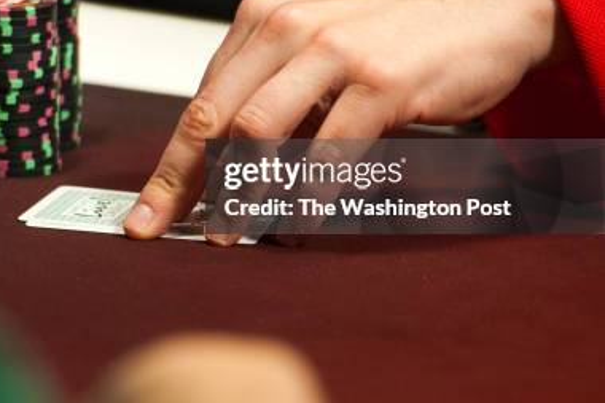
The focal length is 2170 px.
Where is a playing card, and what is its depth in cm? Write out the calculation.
Position in the image: (102, 214)
Edges: (21, 214), (255, 239)
Apparent size = √((255 - 21)² + (239 - 214)²) = 235 px
Physical size ≈ 8.4 cm
Distance = focal length × physical size / apparent size = 2170 × 8.4 / 235 = 77.6 cm
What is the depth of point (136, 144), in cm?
87.4
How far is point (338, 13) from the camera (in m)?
0.743
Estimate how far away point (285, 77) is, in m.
0.726
